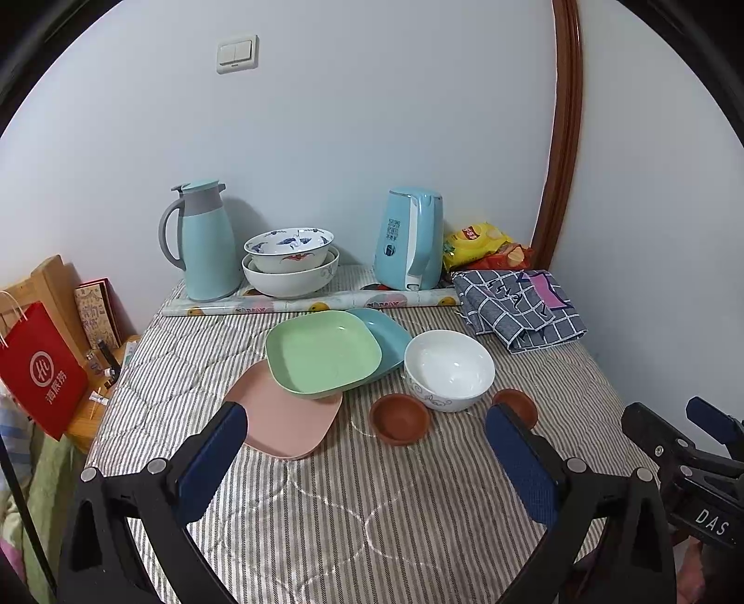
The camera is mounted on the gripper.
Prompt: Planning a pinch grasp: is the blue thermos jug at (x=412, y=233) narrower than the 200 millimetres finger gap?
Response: yes

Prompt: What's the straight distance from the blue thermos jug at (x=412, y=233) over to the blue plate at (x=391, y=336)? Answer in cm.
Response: 19.5 centimetres

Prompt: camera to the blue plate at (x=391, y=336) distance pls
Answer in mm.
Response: 461 millimetres

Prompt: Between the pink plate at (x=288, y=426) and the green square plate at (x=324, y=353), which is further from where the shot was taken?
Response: the green square plate

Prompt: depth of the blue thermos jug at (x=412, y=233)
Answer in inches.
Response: 19.8 inches

